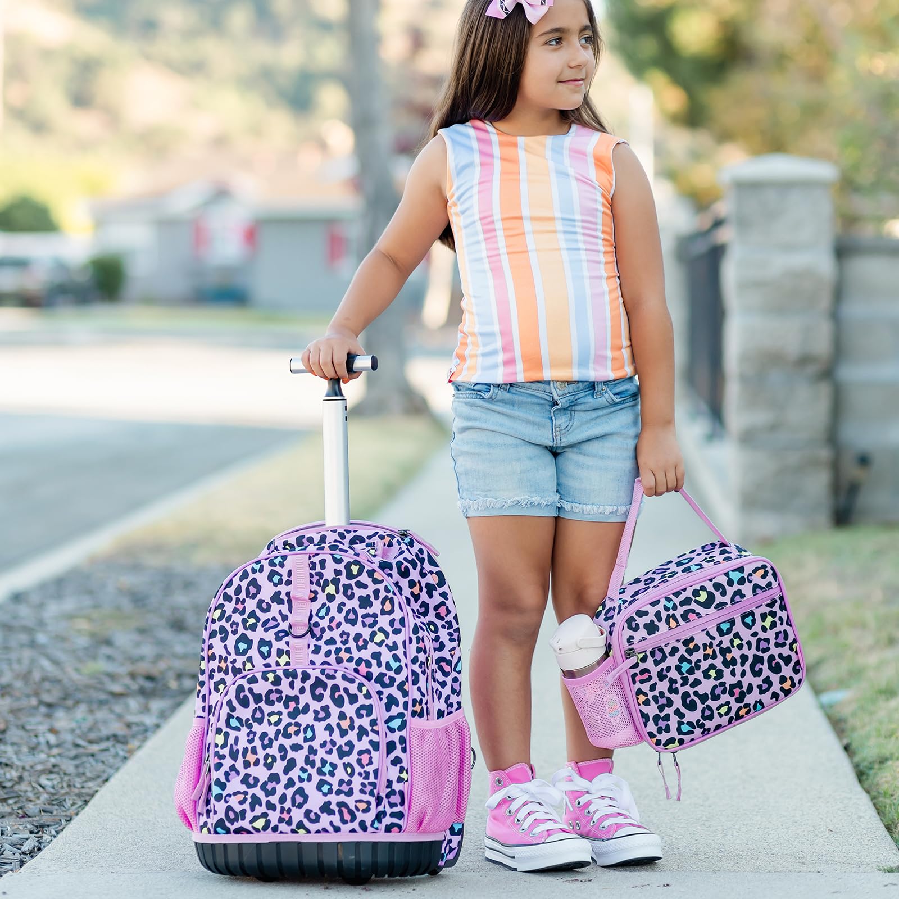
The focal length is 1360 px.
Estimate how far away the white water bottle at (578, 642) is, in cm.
267.6
